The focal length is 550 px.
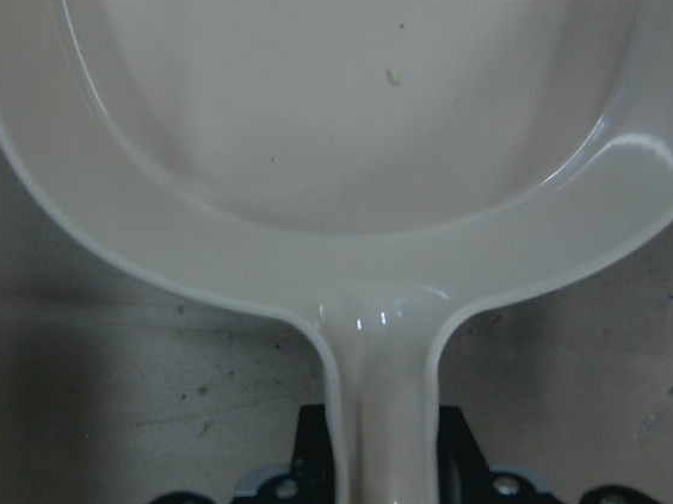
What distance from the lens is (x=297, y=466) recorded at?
0.409 ft

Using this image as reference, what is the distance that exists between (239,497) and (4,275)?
0.615 feet

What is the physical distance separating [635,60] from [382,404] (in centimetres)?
14.9

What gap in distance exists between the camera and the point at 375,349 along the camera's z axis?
151 mm

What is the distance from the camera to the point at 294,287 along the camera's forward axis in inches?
6.54

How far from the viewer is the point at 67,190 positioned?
164 mm

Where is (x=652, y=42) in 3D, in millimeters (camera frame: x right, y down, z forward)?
(108, -72, 187)

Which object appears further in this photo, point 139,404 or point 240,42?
point 139,404

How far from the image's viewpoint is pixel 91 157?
0.593ft

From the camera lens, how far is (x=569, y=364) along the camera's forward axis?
250 mm

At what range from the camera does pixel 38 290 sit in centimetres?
24.6

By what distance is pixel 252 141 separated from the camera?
20.4cm

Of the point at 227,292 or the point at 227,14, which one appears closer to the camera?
the point at 227,292

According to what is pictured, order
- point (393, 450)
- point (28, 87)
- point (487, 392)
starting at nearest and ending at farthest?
1. point (393, 450)
2. point (28, 87)
3. point (487, 392)

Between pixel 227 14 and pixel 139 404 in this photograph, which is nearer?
pixel 227 14

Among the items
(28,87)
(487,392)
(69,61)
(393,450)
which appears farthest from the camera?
(487,392)

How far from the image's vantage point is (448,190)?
20.5 cm

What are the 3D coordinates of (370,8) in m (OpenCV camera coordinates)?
(0.012, -0.086, 0.194)

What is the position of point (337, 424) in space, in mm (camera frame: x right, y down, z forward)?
(0, 44, 141)

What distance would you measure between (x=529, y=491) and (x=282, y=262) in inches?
3.89

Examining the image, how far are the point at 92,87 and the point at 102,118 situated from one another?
12mm

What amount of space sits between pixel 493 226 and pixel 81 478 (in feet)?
0.722

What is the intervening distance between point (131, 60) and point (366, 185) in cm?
9.6
